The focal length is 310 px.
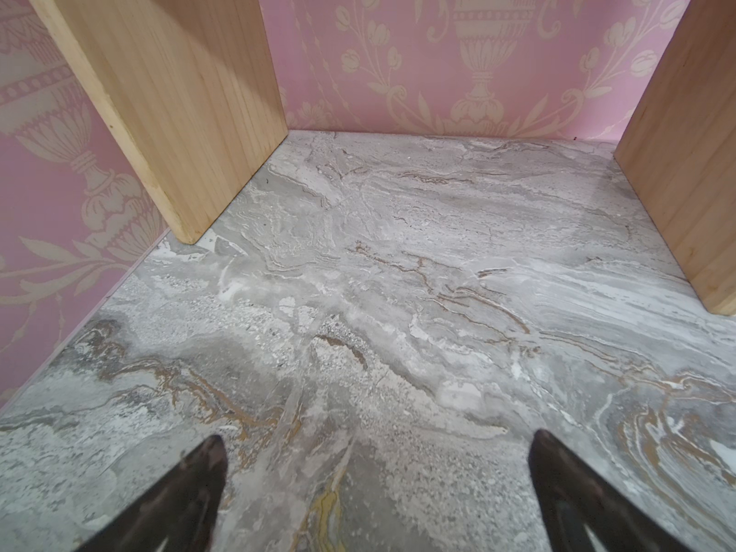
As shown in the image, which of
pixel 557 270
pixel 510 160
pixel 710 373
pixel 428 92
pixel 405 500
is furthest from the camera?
pixel 428 92

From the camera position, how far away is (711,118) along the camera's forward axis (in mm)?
201

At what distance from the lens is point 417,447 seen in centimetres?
15.5

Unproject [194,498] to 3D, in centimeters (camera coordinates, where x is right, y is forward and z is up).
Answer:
(-4.4, 8.2, -5.3)

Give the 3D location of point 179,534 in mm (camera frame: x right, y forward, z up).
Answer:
(-48, 82, -62)

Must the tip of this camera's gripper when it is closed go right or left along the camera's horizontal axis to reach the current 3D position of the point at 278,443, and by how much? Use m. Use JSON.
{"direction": "left", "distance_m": 0.049}

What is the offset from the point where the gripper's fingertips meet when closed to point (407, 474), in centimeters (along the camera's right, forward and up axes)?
(1.5, 5.2, -3.9)

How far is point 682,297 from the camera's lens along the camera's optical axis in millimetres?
200

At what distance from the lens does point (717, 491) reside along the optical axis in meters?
0.13

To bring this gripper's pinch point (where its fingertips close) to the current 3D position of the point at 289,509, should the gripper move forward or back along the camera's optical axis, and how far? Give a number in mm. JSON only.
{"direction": "forward", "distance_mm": 47}

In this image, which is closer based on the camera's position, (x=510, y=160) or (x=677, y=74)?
(x=677, y=74)

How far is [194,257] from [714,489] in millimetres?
336

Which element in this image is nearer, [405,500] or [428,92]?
[405,500]

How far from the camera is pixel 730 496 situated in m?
0.13

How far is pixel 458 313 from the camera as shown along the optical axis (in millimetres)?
204

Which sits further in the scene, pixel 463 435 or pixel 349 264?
pixel 349 264

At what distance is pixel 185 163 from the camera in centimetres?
24.6

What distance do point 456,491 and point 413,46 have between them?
404 mm

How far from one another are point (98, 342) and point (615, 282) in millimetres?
352

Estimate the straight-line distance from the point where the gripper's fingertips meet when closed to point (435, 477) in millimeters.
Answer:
70

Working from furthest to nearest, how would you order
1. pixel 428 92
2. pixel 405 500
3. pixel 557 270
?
pixel 428 92
pixel 557 270
pixel 405 500

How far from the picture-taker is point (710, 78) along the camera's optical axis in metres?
0.20

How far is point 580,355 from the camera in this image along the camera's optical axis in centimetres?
18.0

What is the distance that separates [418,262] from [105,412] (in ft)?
0.69

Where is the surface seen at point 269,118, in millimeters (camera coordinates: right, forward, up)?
(-110, 351, 166)

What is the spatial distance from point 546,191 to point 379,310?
20.4 cm

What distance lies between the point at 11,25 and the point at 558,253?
0.42 m
